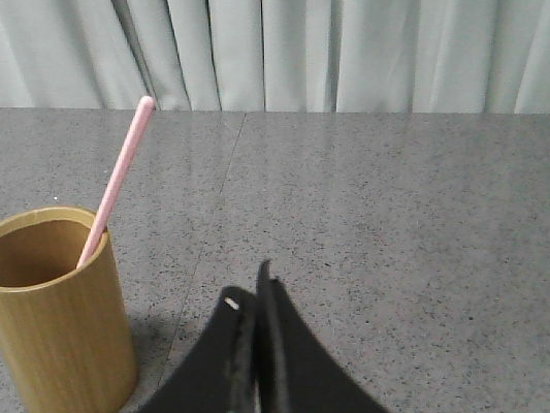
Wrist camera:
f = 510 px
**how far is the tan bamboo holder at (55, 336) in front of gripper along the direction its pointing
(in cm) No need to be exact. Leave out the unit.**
15

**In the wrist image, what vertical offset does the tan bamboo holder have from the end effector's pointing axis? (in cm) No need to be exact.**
down 11

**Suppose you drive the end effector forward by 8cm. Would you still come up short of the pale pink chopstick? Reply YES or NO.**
YES

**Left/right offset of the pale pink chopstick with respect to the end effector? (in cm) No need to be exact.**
left 8

